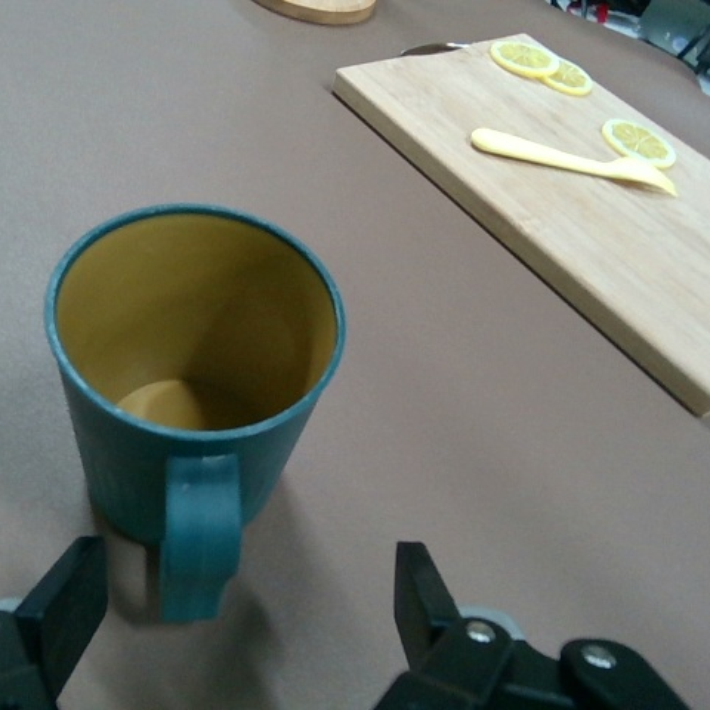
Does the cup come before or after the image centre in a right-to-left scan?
after

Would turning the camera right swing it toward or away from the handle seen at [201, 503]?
away from

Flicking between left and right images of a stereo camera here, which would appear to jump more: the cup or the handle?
the handle

